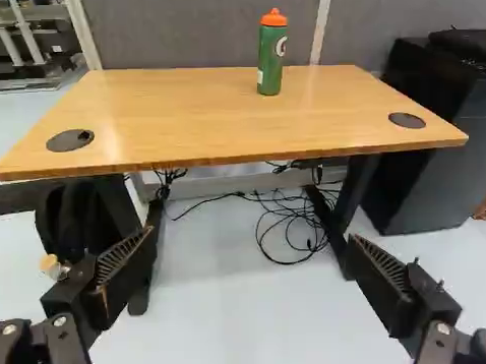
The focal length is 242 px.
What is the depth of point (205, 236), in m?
1.133
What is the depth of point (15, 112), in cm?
204.6
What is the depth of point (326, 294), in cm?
94.0
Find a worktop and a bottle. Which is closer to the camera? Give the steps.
Worktop: pixel (211, 122), depth ≈ 59.1 cm
Bottle: pixel (272, 60), depth ≈ 66.9 cm
Compare the depths: 59.1 < 66.9
Closer: worktop
